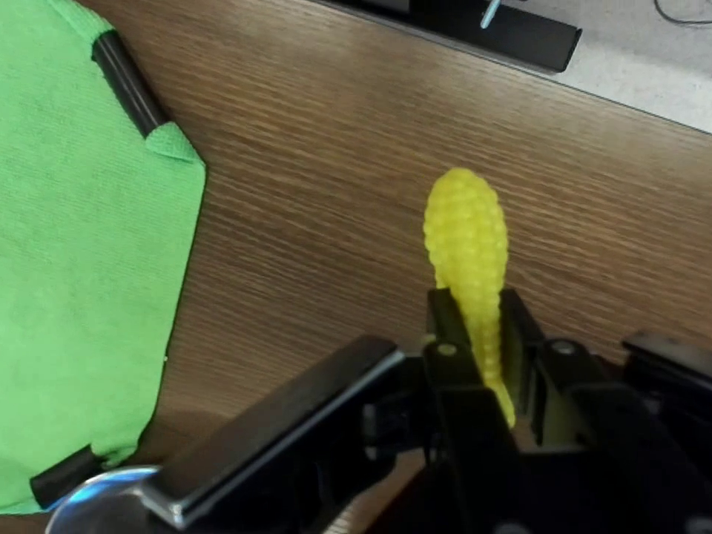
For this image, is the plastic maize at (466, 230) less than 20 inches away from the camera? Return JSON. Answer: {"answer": true}
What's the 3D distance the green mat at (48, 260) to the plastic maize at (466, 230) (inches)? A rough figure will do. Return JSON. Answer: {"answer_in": 10}
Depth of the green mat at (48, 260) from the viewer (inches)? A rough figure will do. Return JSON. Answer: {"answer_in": 12}
